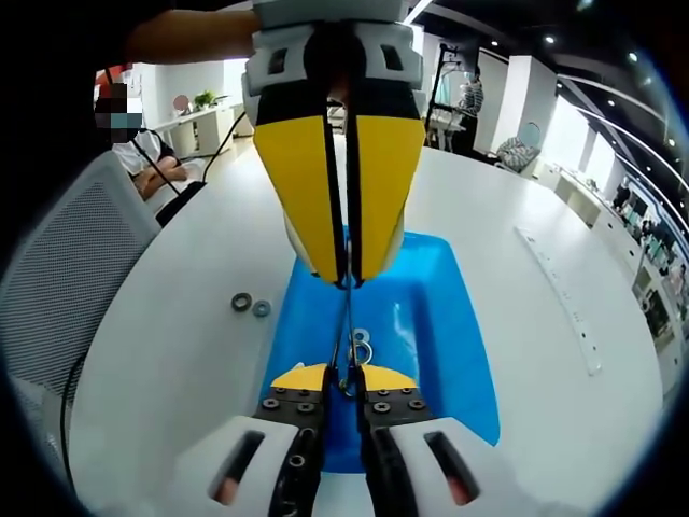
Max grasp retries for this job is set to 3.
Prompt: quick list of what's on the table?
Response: Tray, small metal rings, a long ruler-like strip

Prompt: depth from camera for the container at (x=441, y=323)
In inches, please. Format: JSON
Response: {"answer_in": 6.4}

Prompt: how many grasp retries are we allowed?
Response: Up to 3 grasp retries are allowed.

Prompt: What's the range from the camera to the spot at (x=184, y=406) in inches? Format: JSON
Response: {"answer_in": 4.3}

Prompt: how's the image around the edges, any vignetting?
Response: Yes, the corners go dark around the wide fisheye view.

Prompt: dist the spot at (x=259, y=302) to the container at (x=441, y=323) in inches? Format: JSON
Response: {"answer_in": 5.9}

Prompt: Camera distance of the spot at (x=184, y=380) in inches? Format: JSON
Response: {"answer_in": 4.8}

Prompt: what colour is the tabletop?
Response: White

